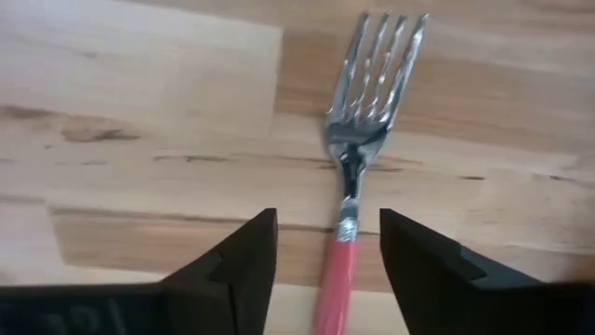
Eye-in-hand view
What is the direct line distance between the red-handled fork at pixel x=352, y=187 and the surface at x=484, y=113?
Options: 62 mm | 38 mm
62 mm
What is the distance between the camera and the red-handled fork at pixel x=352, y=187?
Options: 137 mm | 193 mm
137 mm
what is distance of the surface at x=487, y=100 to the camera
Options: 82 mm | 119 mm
119 mm
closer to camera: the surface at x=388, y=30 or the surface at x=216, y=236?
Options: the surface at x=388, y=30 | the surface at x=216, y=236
the surface at x=388, y=30
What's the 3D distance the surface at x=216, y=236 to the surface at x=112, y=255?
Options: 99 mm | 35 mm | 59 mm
59 mm
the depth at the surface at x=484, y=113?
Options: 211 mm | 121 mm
121 mm
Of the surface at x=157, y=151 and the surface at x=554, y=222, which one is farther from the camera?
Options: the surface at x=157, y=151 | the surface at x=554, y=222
the surface at x=554, y=222
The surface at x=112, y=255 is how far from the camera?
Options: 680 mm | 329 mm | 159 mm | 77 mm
159 mm
